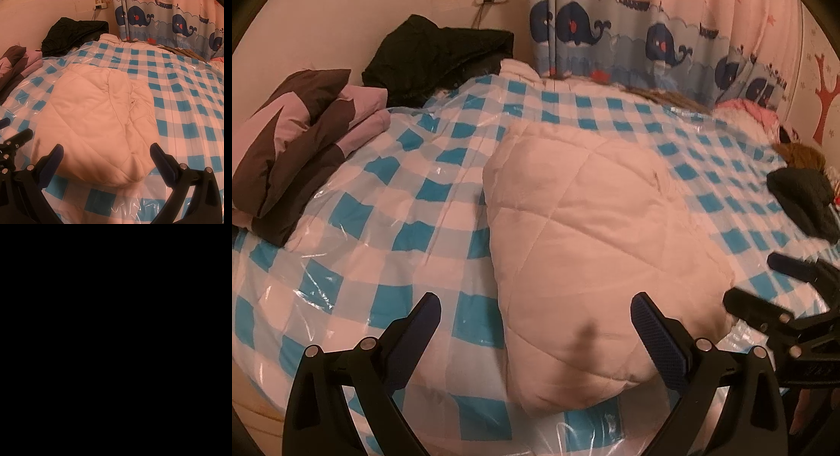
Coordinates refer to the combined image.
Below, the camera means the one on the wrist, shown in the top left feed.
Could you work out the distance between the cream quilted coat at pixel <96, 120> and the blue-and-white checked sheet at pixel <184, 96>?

Roughly 376 mm.

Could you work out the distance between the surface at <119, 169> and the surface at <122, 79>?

Roughly 183 mm.

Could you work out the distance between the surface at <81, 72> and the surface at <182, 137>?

Roughly 320 mm.

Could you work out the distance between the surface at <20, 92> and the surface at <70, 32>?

Roughly 616 mm.

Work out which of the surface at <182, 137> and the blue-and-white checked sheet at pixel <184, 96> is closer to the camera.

The surface at <182, 137>.

